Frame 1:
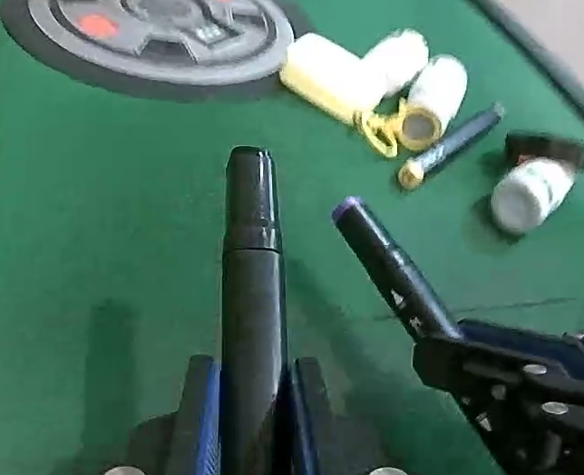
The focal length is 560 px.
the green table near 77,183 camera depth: 23.3 cm
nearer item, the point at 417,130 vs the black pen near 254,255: the black pen near 254,255
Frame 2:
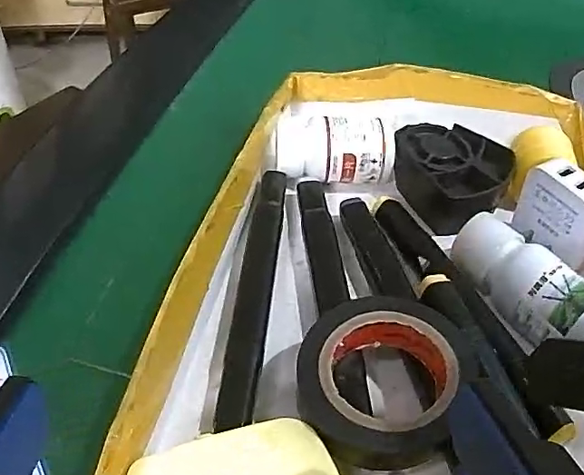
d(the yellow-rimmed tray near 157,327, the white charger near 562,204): 17.5 cm
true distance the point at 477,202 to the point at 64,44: 228.4 cm
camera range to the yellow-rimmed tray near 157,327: 16.9 cm
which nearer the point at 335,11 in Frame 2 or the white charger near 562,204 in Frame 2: the white charger near 562,204 in Frame 2
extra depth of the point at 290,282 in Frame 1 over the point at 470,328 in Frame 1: 3.5 cm
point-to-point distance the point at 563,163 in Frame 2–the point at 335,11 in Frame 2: 32.2 cm
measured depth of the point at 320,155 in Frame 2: 26.7 cm
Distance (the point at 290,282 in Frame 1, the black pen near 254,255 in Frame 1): 10.9 cm
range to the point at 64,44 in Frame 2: 212.0 cm
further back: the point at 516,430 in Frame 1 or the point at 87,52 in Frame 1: the point at 87,52 in Frame 1
